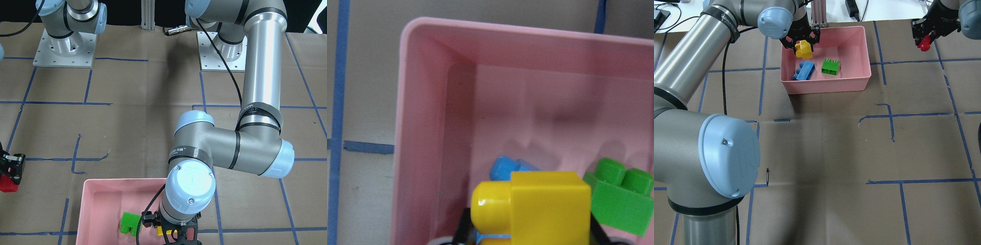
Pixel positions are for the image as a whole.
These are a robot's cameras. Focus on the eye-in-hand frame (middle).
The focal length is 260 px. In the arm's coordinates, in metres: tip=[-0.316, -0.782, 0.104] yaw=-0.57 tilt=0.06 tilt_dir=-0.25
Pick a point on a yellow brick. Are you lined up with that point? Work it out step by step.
Yellow brick: at (536, 214)
Where the gripper would land: (529, 218)
Offset right in the picture ≈ 0.000 m
Offset up in the picture ≈ 0.014 m
Picture right, in the arm's axes = (cos(yaw), sin(yaw)) = (cos(-0.57), sin(-0.57)) = (0.842, -0.540)
Picture up, in the arm's axes = (-sin(yaw), cos(yaw)) = (0.540, 0.842)
Move = offset right × picture right + offset up × picture up = 0.000 × (0.842, -0.540) + 0.014 × (0.540, 0.842) = (0.008, 0.012) m
Target = tip + move = (-0.316, -0.782) + (0.008, 0.012) = (-0.308, -0.770) m
Length of the move = √(0.008² + 0.012²) = 0.014 m
Lined up (within 0.02 m)? 0.014 < 0.02, so yes
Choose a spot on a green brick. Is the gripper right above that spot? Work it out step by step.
Green brick: at (621, 197)
Where the gripper would land: (529, 218)
Offset right in the picture ≈ 0.092 m
Offset up in the picture ≈ -0.014 m (measured parallel to the ground, though from here the point appears above the landing spot)
Picture right, in the arm's axes = (cos(yaw), sin(yaw)) = (cos(-0.57), sin(-0.57)) = (0.842, -0.540)
Picture up, in the arm's axes = (-sin(yaw), cos(yaw)) = (0.540, 0.842)
Move = offset right × picture right + offset up × picture up = 0.092 × (0.842, -0.540) + (-0.014) × (0.540, 0.842) = (0.070, -0.061) m
Target = tip + move = (-0.316, -0.782) + (0.070, -0.061) = (-0.246, -0.843) m
Length of the move = √(0.070² + (-0.061)²) = 0.093 m
Lined up (within 0.02 m)? 0.093 ≥ 0.02, so no
